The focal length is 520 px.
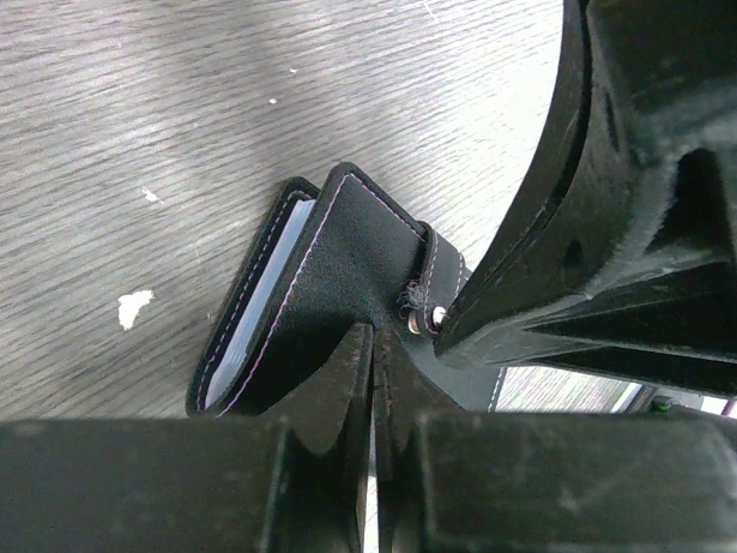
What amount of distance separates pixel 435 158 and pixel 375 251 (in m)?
0.061

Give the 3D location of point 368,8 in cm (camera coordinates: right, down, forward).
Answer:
(0.0, -8.7, 16.7)

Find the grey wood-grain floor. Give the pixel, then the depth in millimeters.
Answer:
(50,128), 113 millimeters

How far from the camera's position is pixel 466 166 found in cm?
20.6

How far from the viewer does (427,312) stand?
158 millimetres

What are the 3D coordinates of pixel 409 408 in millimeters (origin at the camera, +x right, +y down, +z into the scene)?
(7, 22, 85)

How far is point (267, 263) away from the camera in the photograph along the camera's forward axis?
146mm

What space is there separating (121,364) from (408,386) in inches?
2.90

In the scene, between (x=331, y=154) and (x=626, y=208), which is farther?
(x=331, y=154)

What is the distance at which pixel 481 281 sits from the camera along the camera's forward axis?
0.126 meters

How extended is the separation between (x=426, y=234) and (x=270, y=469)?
13.3 centimetres

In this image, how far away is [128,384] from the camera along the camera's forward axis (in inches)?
5.02

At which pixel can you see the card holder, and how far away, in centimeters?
(350,260), 14.4 centimeters

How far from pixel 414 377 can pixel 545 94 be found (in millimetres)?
188

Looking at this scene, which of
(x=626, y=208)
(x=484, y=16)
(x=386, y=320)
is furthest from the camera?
(x=484, y=16)

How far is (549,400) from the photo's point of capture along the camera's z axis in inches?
10.32

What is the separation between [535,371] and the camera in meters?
0.250

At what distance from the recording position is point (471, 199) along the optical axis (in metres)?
0.209

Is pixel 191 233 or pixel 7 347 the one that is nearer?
pixel 7 347
